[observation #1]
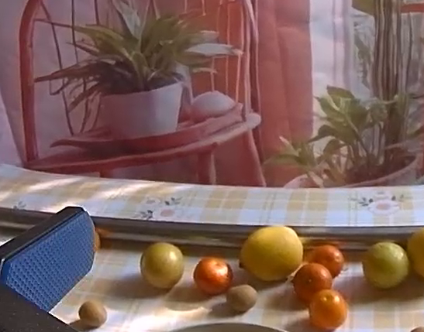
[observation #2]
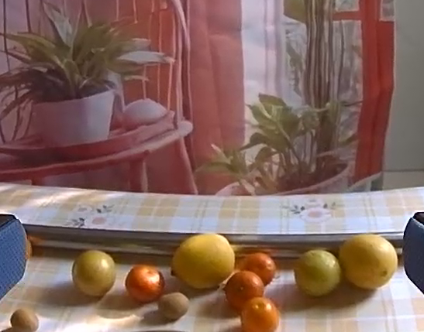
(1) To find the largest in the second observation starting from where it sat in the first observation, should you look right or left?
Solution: left
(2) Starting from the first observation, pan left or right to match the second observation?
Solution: right
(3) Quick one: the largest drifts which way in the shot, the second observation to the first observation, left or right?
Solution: right
